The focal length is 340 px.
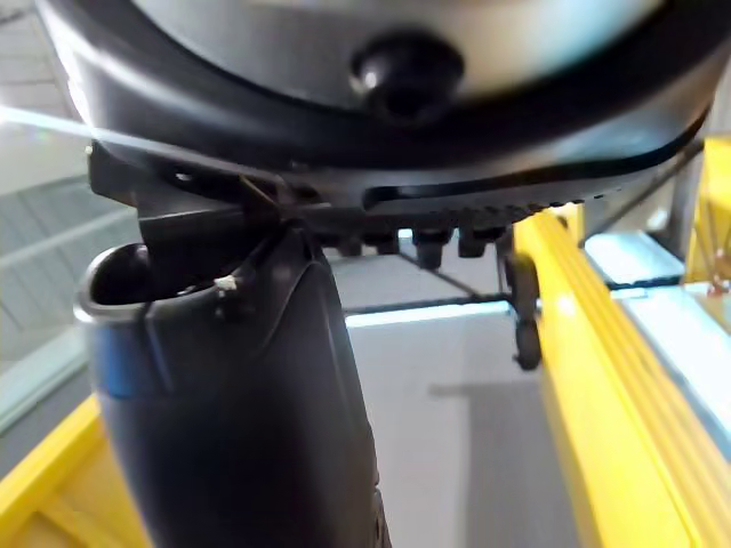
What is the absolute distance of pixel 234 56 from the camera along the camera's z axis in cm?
4.9

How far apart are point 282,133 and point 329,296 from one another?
35 mm

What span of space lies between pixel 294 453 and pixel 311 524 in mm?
17

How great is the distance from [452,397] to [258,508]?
0.697 meters

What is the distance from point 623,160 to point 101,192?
101 mm

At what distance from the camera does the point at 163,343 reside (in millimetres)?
49

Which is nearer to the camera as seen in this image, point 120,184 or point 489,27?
point 489,27

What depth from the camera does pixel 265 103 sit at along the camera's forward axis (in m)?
0.054

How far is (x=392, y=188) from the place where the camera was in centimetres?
6.5

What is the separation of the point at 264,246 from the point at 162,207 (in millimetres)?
21

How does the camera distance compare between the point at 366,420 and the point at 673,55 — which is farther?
the point at 366,420

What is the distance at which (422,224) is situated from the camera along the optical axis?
0.264 feet

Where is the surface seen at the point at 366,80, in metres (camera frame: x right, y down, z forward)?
(-0.001, -0.029, 0.050)

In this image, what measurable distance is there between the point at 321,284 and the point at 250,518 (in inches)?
1.74

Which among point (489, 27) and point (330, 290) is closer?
point (489, 27)

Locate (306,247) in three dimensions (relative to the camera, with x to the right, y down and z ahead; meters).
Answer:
(-0.014, -0.007, 0.072)

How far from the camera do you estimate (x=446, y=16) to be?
1.80 inches

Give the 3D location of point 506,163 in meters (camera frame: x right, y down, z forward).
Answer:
(0.023, -0.020, 0.060)

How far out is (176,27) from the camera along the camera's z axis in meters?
0.047

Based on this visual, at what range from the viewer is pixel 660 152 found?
0.220 feet

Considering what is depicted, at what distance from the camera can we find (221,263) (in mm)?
67
